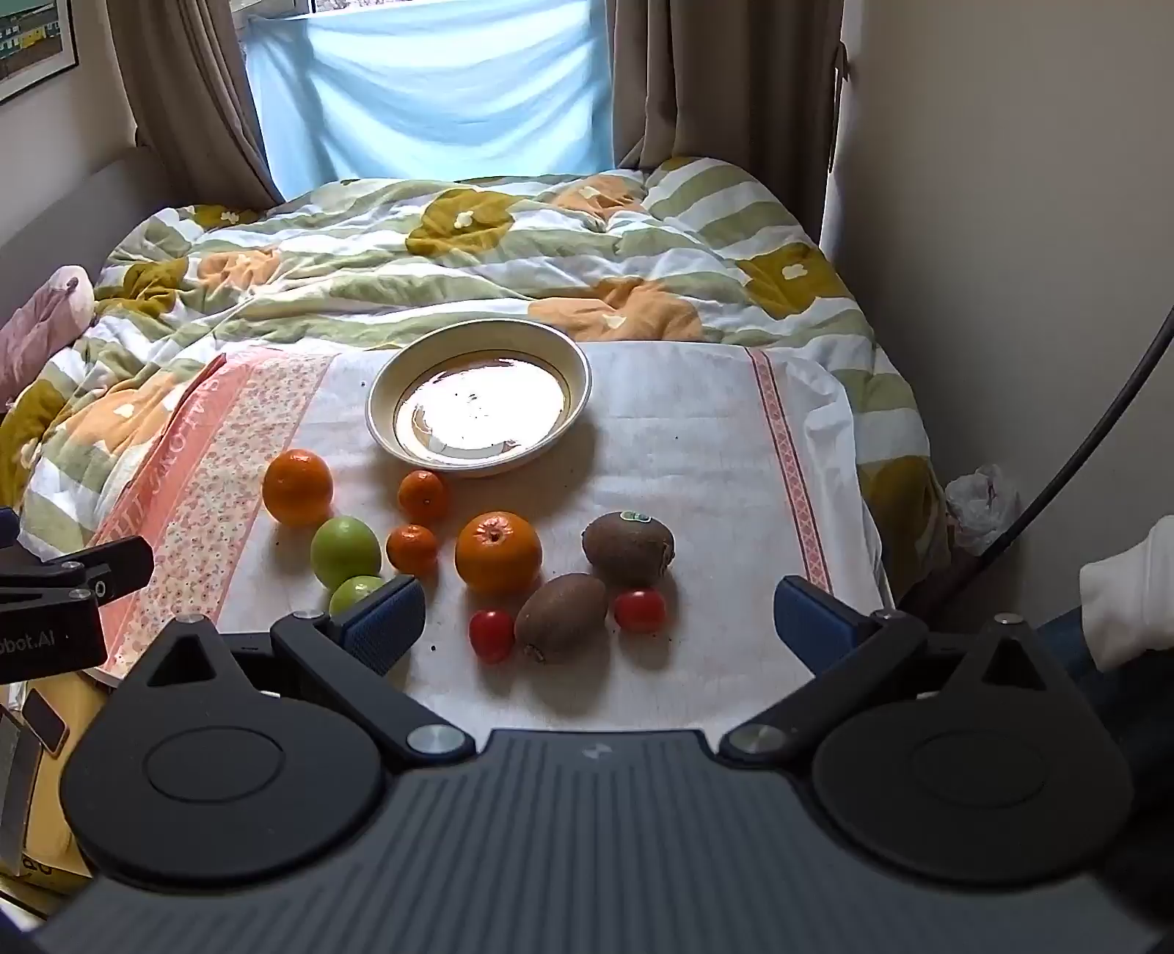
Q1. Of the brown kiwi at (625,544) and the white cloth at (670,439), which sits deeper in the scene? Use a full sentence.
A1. Out of the brown kiwi at (625,544) and the white cloth at (670,439), the one further from the camera is the white cloth.

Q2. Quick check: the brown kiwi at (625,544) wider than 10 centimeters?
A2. nope

